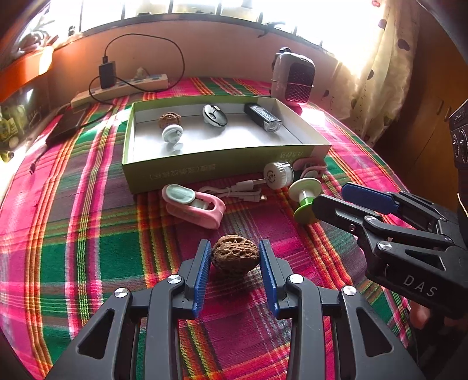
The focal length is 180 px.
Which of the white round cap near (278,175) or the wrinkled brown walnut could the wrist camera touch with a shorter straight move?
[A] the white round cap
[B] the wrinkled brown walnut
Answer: B
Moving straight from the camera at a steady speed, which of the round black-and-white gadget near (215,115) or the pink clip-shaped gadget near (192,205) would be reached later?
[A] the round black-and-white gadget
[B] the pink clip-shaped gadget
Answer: A
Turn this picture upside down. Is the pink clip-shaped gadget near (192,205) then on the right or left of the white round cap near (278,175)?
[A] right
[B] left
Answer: A
